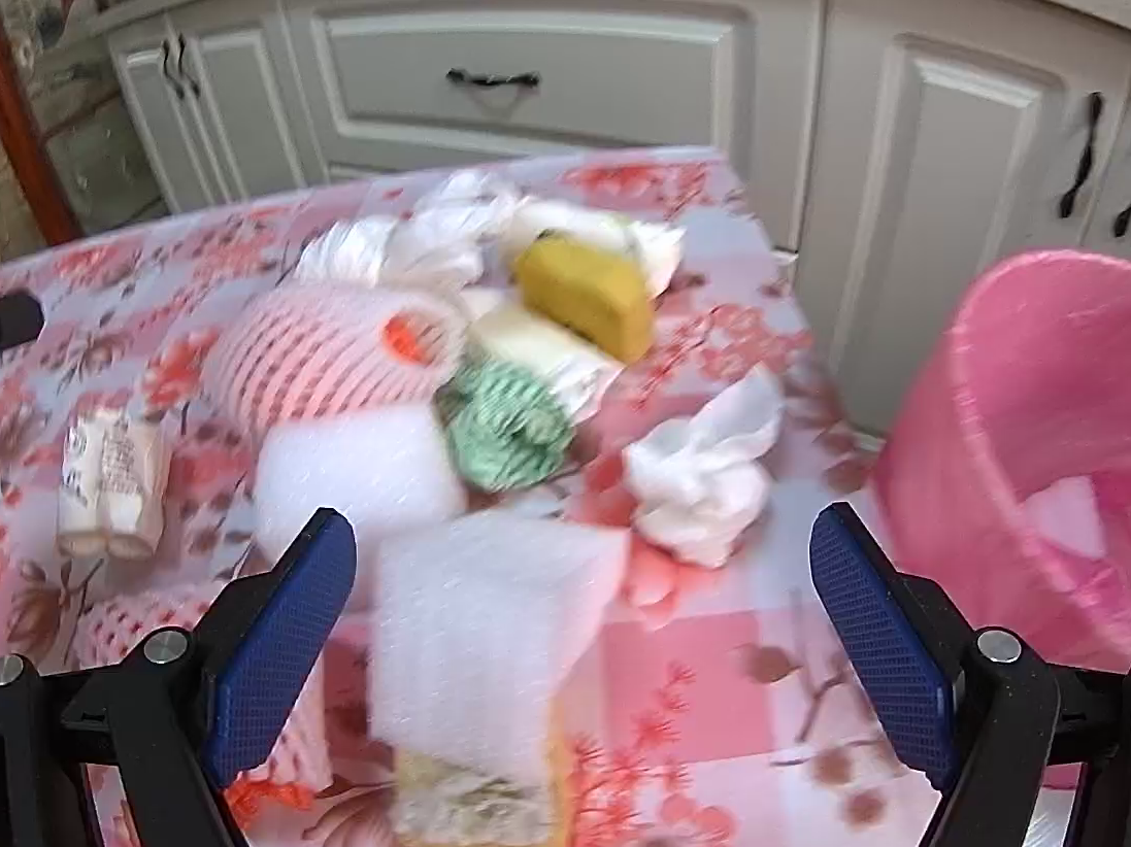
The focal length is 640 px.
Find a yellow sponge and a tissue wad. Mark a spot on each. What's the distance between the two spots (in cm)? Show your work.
Yellow sponge: at (478, 803), depth: about 14.6 cm
Tissue wad: at (700, 473), depth: about 21.0 cm
Offset across the image: about 11.1 cm
Depth offset = 21.0 - 14.6 = 6.4 cm
Total distance = sqrt(offset across the image^2 + depth offset^2) = sqrt(11.1^2 + 6.4^2) = 12.8 cm
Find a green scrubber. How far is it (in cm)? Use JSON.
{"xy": [504, 427], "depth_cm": 23.9}
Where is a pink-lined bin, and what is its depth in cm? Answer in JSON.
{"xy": [1118, 494], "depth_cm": 28.3}
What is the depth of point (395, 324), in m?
0.22
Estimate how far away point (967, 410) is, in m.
0.18
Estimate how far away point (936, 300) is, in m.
0.61
